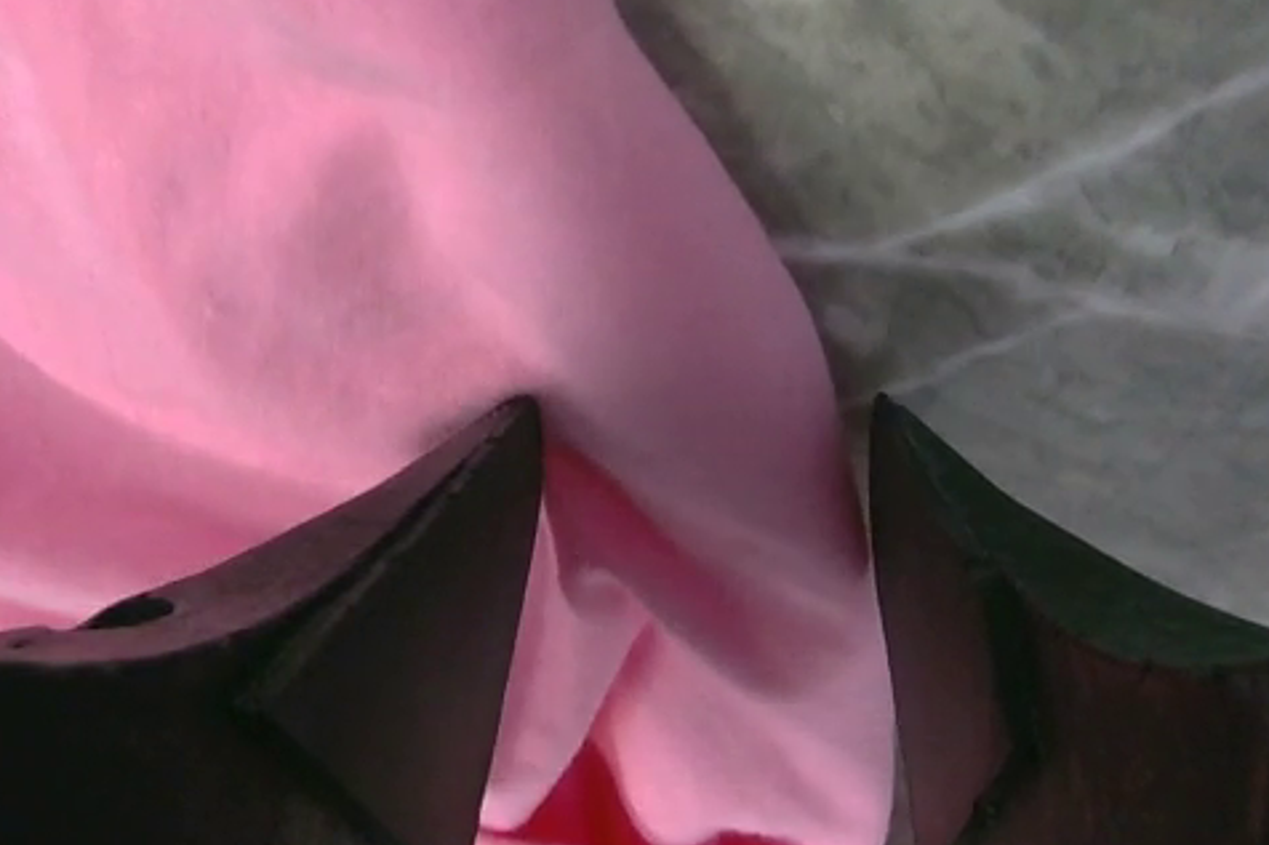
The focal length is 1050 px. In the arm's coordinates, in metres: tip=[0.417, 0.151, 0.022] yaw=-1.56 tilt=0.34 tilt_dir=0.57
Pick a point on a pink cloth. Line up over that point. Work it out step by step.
Pink cloth: pixel (270, 166)
Going straight down, the gripper lands at: (700, 423)
Gap right in the image ≈ -0.056 m
Gap up in the image ≈ 0.037 m
Image right, in the arm's axes = (cos(yaw), sin(yaw)) = (cos(-1.56), sin(-1.56)) = (0.011, -1.000)
Image up, in the arm's axes = (-sin(yaw), cos(yaw)) = (1.000, 0.011)
Move = gap right * image right + gap up * image up = -0.056 * (0.011, -1.000) + 0.037 * (1.000, 0.011) = (0.036, 0.056) m
Goal = tip + move = (0.417, 0.151) + (0.036, 0.056) = (0.453, 0.207) m
Length of the move = sqrt(0.036^2 + 0.056^2) = 0.067 m
Lined up before the move (within 0.02 m)? 0.067 >= 0.02, so no
